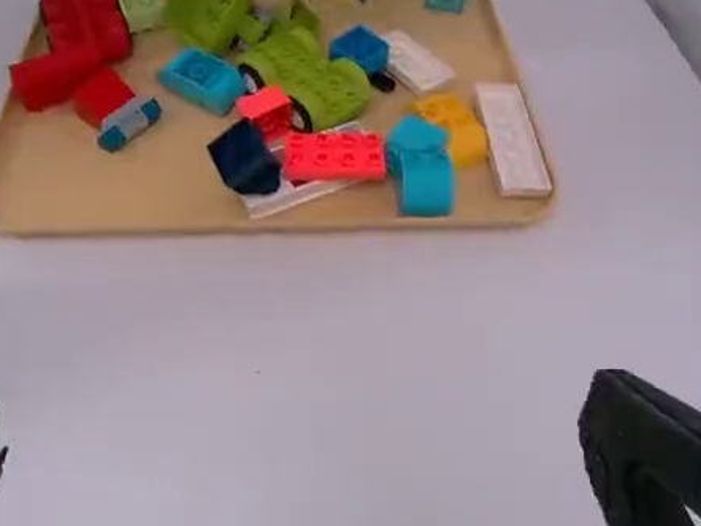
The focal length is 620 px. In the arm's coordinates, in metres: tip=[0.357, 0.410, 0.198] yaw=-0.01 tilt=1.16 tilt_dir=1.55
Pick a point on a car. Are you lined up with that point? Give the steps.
Car: at (329, 92)
Spot straight below the gripper: below the picture
Gap right in the picture ≈ 0.029 m
Gap up in the picture ≈ 0.295 m
Picture right, in the arm's axes = (cos(yaw), sin(yaw)) = (cos(-0.01), sin(-0.01)) = (1.000, -0.010)
Picture up, in the arm's axes = (-sin(yaw), cos(yaw)) = (0.010, 1.000)
Move = gap right · picture right + gap up · picture up = 0.029 · (1.000, -0.010) + 0.295 · (0.010, 1.000) = (0.032, 0.295) m
Target = tip + move = (0.357, 0.410) + (0.032, 0.295) = (0.389, 0.705) m
Length of the move = √(0.032² + 0.295²) = 0.297 m
Lined up (within 0.02 m)? 0.297 ≥ 0.02, so no
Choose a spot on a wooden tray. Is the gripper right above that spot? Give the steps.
Wooden tray: at (48, 181)
Spot straight below the gripper: below the picture
Gap right in the picture ≈ -0.160 m
Gap up in the picture ≈ 0.234 m
Picture right, in the arm's axes = (cos(yaw), sin(yaw)) = (cos(-0.01), sin(-0.01)) = (1.000, -0.010)
Picture up, in the arm's axes = (-sin(yaw), cos(yaw)) = (0.010, 1.000)
Move = gap right · picture right + gap up · picture up = -0.160 · (1.000, -0.010) + 0.234 · (0.010, 1.000) = (-0.158, 0.236) m
Target = tip + move = (0.357, 0.410) + (-0.158, 0.236) = (0.199, 0.646) m
Length of the move = √((-0.158)² + 0.236²) = 0.284 m
Lined up (within 0.02 m)? 0.284 ≥ 0.02, so no
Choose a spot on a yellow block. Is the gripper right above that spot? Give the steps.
Yellow block: at (446, 110)
Spot straight below the gripper: below the picture
Gap right in the picture ≈ 0.109 m
Gap up in the picture ≈ 0.280 m
Picture right, in the arm's axes = (cos(yaw), sin(yaw)) = (cos(-0.01), sin(-0.01)) = (1.000, -0.010)
Picture up, in the arm's axes = (-sin(yaw), cos(yaw)) = (0.010, 1.000)
Move = gap right · picture right + gap up · picture up = 0.109 · (1.000, -0.010) + 0.280 · (0.010, 1.000) = (0.112, 0.279) m
Target = tip + move = (0.357, 0.410) + (0.112, 0.279) = (0.469, 0.689) m
Length of the move = √(0.112² + 0.279²) = 0.301 m
Lined up (within 0.02 m)? 0.301 ≥ 0.02, so no
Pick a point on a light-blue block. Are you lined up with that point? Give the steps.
Light-blue block: at (195, 76)
Spot straight below the gripper: below the picture
Gap right in the picture ≈ -0.066 m
Gap up in the picture ≈ 0.312 m
Picture right, in the arm's axes = (cos(yaw), sin(yaw)) = (cos(-0.01), sin(-0.01)) = (1.000, -0.010)
Picture up, in the arm's axes = (-sin(yaw), cos(yaw)) = (0.010, 1.000)
Move = gap right · picture right + gap up · picture up = -0.066 · (1.000, -0.010) + 0.312 · (0.010, 1.000) = (-0.063, 0.313) m
Target = tip + move = (0.357, 0.410) + (-0.063, 0.313) = (0.294, 0.723) m
Length of the move = √((-0.063)² + 0.313²) = 0.319 m
Lined up (within 0.02 m)? 0.319 ≥ 0.02, so no
